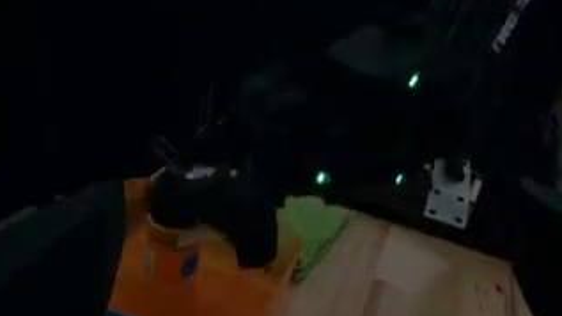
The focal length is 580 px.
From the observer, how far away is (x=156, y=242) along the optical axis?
48.5 centimetres

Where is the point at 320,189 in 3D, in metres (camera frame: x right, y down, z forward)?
(0.029, 0.023, 0.444)

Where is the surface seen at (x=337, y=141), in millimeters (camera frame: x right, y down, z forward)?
(41, -13, 418)

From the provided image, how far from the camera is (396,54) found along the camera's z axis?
402mm

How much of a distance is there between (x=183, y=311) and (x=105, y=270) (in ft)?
1.288

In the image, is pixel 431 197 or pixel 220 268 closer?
pixel 220 268

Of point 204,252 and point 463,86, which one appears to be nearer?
point 463,86

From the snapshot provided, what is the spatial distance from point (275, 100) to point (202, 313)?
0.207m

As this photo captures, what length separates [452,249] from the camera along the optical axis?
688 millimetres

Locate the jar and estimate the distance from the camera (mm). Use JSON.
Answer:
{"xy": [169, 233], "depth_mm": 478}

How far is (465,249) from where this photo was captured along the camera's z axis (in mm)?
693

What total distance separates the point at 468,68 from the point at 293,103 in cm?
14.6

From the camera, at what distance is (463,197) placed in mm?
747

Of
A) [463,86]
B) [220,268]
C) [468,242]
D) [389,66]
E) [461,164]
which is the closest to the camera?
[389,66]

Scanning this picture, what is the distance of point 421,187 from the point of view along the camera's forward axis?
77.5 cm

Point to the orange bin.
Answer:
(211, 299)

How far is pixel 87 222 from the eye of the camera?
0.087m

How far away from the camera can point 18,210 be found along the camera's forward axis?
191.2cm

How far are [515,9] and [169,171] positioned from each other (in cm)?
32.1
